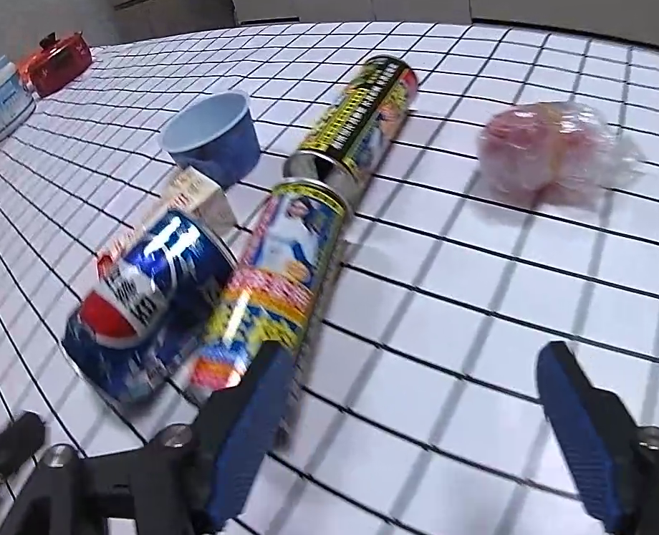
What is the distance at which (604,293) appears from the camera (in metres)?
0.200

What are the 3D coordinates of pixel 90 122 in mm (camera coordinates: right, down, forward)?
(-371, -205, 573)

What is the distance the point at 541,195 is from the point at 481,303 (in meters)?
0.089

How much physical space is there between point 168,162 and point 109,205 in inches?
2.88

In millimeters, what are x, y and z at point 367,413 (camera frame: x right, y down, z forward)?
(16, 70, 204)

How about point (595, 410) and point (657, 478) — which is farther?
point (595, 410)

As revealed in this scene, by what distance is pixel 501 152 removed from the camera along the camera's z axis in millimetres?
231

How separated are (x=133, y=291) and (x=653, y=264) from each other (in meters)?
0.284

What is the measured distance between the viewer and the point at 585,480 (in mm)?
72

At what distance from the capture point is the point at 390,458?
18.7 cm

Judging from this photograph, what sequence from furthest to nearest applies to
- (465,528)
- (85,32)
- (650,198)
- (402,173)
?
(85,32) > (402,173) > (650,198) > (465,528)

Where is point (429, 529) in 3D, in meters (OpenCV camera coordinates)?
(0.037, 0.113, 0.162)

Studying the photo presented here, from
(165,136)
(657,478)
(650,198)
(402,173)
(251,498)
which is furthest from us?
(165,136)

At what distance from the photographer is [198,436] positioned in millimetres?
83

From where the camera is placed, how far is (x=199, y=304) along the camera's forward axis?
239mm

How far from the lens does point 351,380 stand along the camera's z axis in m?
0.217

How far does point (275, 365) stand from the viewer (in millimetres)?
110

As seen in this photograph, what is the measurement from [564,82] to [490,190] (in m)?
0.159

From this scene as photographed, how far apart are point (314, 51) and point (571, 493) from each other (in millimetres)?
500

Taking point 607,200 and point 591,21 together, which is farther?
point 591,21

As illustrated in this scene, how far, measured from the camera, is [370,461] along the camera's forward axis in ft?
0.619

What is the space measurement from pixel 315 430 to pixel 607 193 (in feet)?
0.741

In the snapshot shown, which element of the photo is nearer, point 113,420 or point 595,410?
point 595,410
